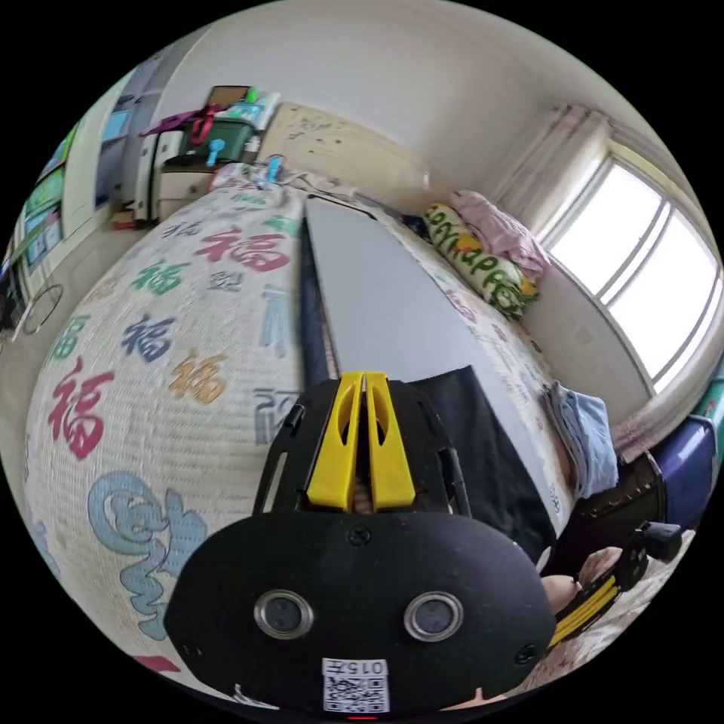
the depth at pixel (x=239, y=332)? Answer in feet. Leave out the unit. 1.3
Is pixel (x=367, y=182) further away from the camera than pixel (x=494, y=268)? yes
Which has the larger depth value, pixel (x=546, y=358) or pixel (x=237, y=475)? pixel (x=546, y=358)
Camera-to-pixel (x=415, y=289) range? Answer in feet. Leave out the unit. 2.9
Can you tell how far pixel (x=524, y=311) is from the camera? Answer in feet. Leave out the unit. 6.5
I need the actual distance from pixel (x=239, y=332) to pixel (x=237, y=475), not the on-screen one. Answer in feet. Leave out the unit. 0.9
